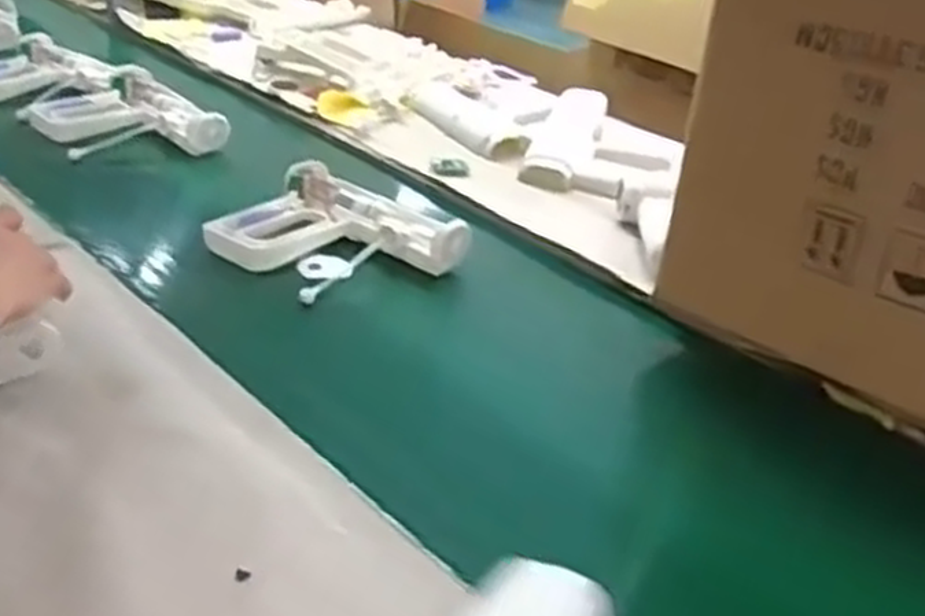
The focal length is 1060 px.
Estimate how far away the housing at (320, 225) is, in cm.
107.8
